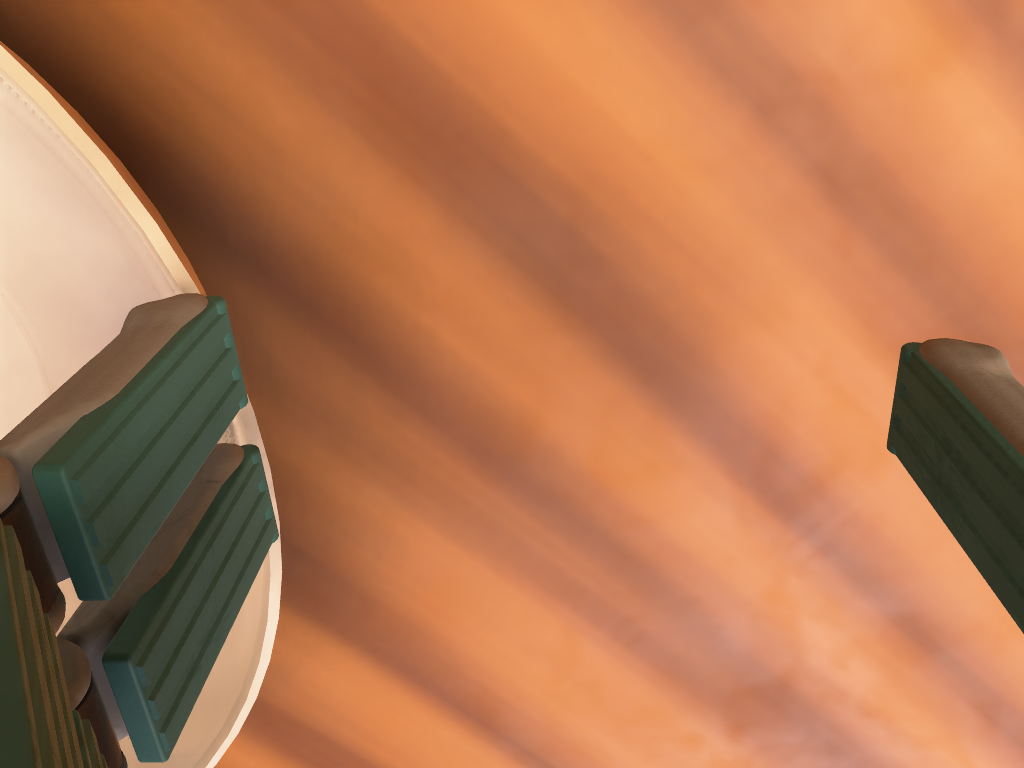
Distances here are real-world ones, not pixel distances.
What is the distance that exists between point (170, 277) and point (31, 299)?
7.4 centimetres

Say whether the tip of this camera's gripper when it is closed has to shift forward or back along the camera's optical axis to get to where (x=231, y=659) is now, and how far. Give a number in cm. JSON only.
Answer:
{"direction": "forward", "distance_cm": 6.0}

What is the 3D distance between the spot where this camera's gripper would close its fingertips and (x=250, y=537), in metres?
0.052

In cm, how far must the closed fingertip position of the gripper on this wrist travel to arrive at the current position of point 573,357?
7.7

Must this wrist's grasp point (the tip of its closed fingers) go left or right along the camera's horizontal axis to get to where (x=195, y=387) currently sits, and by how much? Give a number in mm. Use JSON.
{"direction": "left", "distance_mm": 52}

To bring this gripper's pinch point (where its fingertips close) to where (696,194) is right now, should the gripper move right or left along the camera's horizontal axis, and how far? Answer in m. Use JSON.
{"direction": "right", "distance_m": 0.031}

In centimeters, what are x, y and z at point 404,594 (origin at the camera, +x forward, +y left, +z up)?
(24.3, 2.9, -5.8)

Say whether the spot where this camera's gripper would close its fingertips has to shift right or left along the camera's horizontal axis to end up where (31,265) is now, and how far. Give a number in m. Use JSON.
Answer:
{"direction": "left", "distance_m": 0.111}

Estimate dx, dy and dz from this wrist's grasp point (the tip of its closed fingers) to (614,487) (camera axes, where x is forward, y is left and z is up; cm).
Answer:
(9.2, -1.8, -1.9)

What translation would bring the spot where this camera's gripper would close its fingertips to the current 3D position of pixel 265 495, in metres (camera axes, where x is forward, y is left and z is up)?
(0.013, 0.049, -0.011)

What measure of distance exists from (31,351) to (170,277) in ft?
0.277

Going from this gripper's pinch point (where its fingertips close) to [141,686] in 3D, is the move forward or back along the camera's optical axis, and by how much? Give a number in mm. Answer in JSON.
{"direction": "back", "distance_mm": 28}

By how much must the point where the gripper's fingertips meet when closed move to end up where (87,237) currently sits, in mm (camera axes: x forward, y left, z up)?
(49, 95, 38)

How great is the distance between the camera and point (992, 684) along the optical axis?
0.819ft

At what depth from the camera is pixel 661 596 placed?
24.0 centimetres

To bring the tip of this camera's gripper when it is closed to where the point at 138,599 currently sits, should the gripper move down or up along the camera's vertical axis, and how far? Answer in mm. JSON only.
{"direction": "down", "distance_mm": 19}

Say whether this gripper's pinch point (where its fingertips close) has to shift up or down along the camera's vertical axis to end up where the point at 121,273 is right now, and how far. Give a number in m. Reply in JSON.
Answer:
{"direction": "up", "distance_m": 0.031}

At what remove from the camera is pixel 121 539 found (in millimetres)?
100

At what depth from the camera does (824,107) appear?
0.180 metres

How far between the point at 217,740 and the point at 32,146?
0.420 feet
